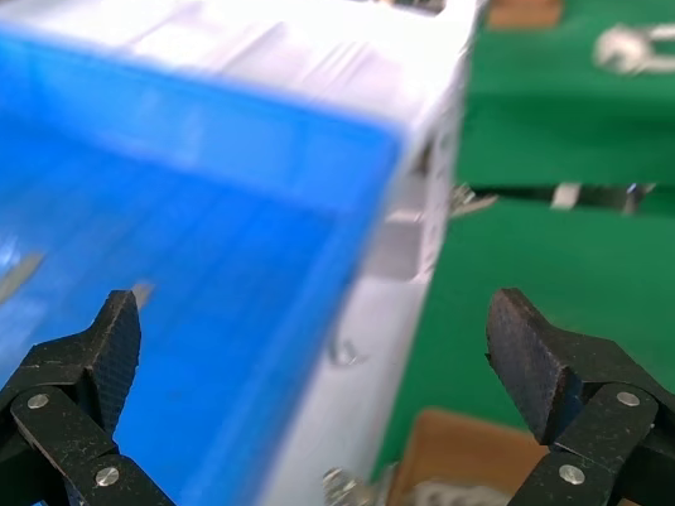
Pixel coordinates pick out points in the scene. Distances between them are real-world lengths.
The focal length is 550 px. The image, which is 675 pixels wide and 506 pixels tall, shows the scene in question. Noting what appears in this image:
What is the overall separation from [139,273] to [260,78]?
0.285 metres

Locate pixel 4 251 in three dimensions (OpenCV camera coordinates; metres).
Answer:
(-0.203, -0.001, 0.312)

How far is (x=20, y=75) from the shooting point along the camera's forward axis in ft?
1.339

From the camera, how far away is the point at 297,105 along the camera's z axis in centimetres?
35.1

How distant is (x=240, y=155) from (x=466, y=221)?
0.518m

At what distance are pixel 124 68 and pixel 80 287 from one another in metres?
0.171

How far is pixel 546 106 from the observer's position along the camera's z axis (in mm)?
1270

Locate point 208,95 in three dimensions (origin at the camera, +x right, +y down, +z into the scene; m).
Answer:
(-0.088, -0.107, 0.368)

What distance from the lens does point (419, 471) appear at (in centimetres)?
51.9

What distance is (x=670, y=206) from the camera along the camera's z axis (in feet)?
4.139

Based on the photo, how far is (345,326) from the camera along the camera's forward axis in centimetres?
82.7

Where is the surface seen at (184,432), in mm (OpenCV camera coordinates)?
(-71, 83, 245)

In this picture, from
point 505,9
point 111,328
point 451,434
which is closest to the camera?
point 111,328

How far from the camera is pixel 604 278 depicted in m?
0.735

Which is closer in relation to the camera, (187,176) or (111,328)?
(111,328)

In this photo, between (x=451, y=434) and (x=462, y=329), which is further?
(x=462, y=329)

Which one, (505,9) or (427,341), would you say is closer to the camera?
(427,341)

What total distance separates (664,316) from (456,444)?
0.333 metres

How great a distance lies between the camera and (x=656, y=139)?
126.0 centimetres

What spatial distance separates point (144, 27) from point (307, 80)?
7.64 inches

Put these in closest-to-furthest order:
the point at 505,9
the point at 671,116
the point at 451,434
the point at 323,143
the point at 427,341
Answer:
the point at 323,143, the point at 451,434, the point at 427,341, the point at 671,116, the point at 505,9

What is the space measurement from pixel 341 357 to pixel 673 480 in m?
0.681

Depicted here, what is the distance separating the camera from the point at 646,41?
1394 mm
